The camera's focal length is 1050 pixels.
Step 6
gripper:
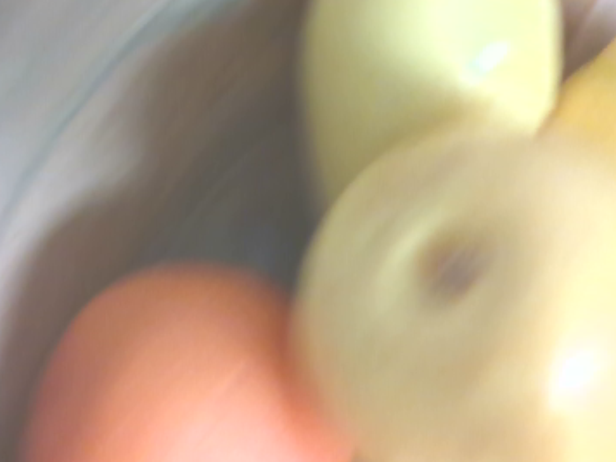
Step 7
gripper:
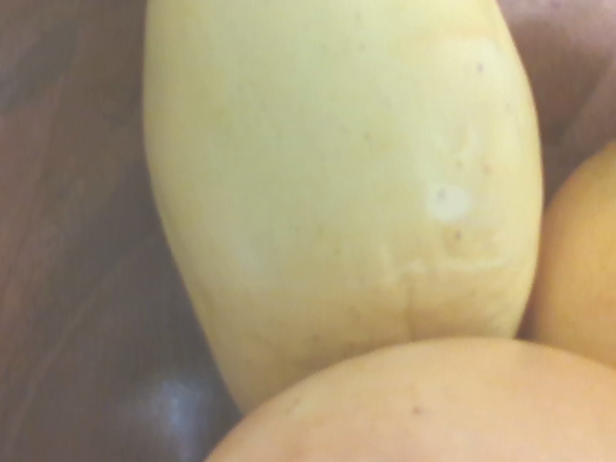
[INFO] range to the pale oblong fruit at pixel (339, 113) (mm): 122
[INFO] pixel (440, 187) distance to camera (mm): 125
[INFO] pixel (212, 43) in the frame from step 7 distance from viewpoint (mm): 125
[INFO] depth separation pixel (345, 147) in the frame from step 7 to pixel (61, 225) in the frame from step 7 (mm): 41
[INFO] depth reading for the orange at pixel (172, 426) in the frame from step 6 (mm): 205
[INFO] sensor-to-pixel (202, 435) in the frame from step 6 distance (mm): 205
